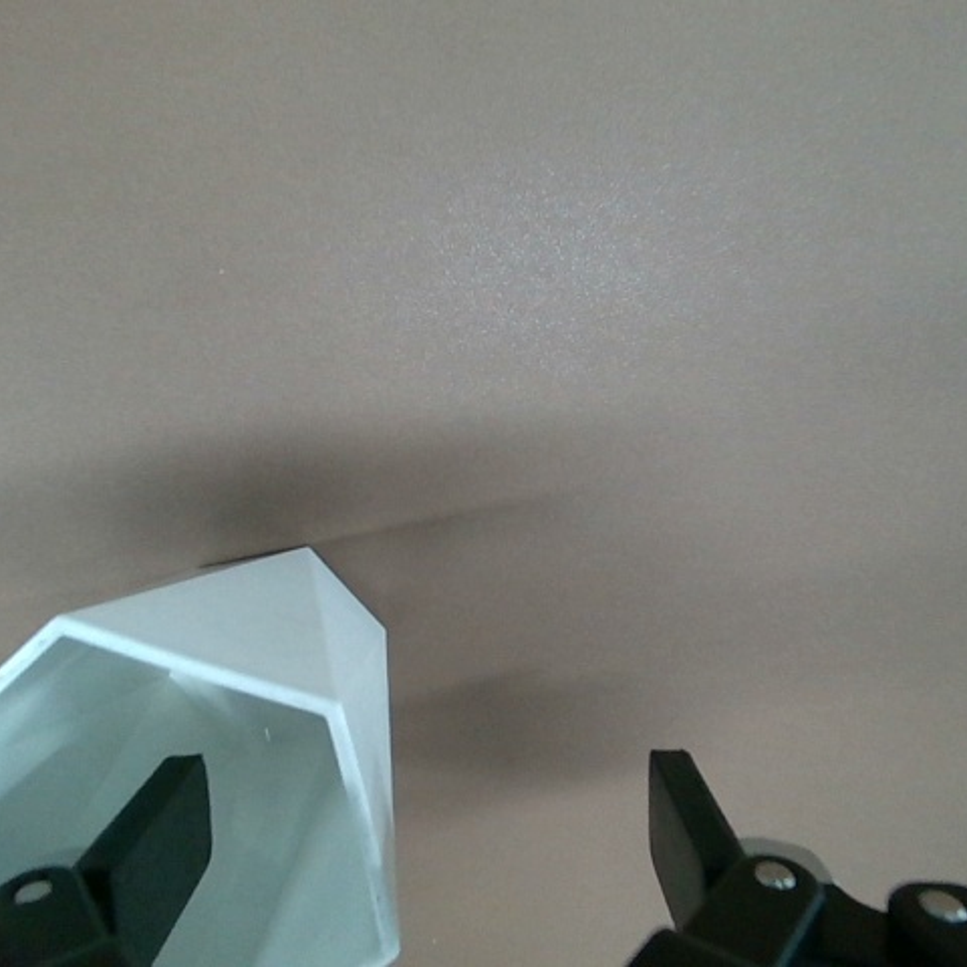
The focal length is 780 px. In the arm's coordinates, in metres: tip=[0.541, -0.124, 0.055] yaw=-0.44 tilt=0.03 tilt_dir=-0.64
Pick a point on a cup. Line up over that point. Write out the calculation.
Cup: pixel (264, 667)
Where the gripper would land: (434, 674)
Error right in the picture ≈ -0.029 m
Error up in the picture ≈ 0.029 m
Picture right, in the arm's axes = (cos(yaw), sin(yaw)) = (cos(-0.44), sin(-0.44)) = (0.905, -0.426)
Picture up, in the arm's axes = (-sin(yaw), cos(yaw)) = (0.426, 0.905)
Move = error right · picture right + error up · picture up = -0.029 · (0.905, -0.426) + 0.029 · (0.426, 0.905) = (-0.014, 0.039) m
Goal = tip + move = (0.541, -0.124) + (-0.014, 0.039) = (0.527, -0.085) m
Distance to move = √((-0.014)² + 0.039²) = 0.041 m
Lined up before moving (within 0.02 m)? 0.041 ≥ 0.02, so no
